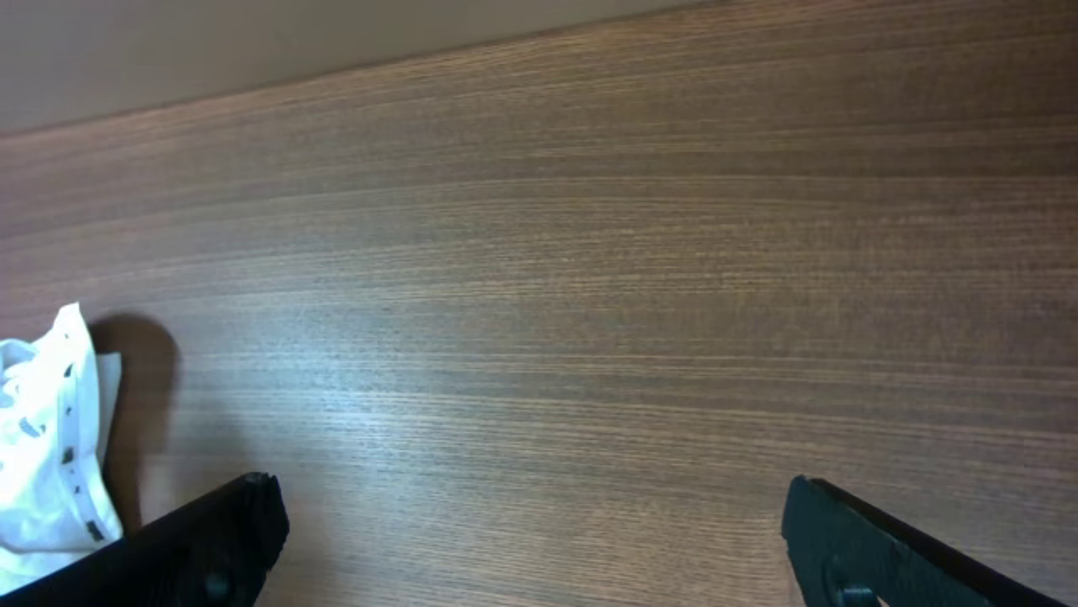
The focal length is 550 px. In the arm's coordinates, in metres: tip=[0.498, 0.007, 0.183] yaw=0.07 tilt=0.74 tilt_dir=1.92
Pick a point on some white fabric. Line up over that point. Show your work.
White fabric: pixel (61, 381)
Going straight down, the gripper lands at: (628, 472)
Offset right in the image ≈ -0.360 m
Offset up in the image ≈ 0.051 m
Image right, in the arm's axes = (cos(yaw), sin(yaw)) = (cos(0.07), sin(0.07)) = (0.998, 0.070)
Image up, in the arm's axes = (-sin(yaw), cos(yaw)) = (-0.070, 0.998)
Move = offset right × image right + offset up × image up = -0.360 × (0.998, 0.070) + 0.051 × (-0.070, 0.998) = (-0.363, 0.026) m
Target = tip + move = (0.498, 0.007) + (-0.363, 0.026) = (0.135, 0.033) m
Length of the move = √((-0.363)² + 0.026²) = 0.364 m
Lined up before the move (within 0.02 m)? 0.364 ≥ 0.02, so no
